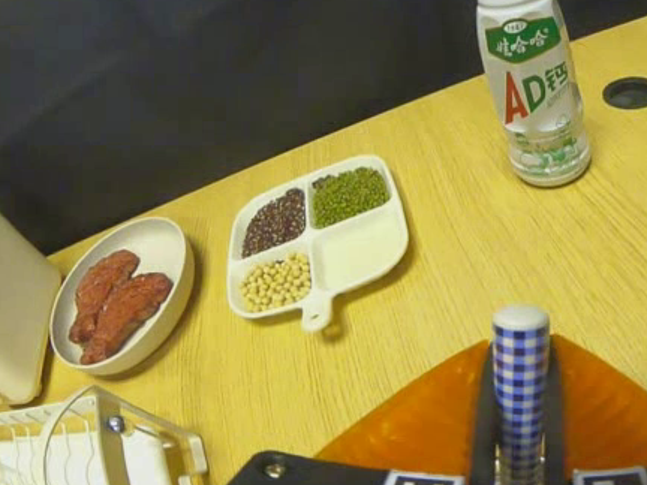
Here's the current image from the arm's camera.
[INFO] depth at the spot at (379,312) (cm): 31.9
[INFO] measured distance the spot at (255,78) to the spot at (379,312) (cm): 32.8
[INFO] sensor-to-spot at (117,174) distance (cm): 56.3
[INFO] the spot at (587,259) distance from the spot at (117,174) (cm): 52.1
